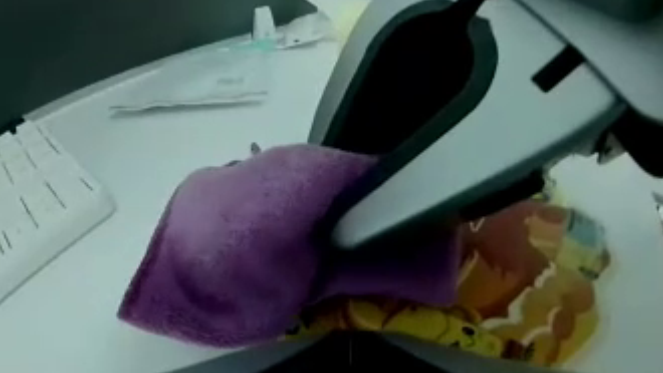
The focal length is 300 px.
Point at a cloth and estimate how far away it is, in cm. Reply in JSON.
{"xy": [234, 251], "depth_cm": 9.3}
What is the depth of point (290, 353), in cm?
6.7
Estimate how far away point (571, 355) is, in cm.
10.6
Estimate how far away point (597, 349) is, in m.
0.107
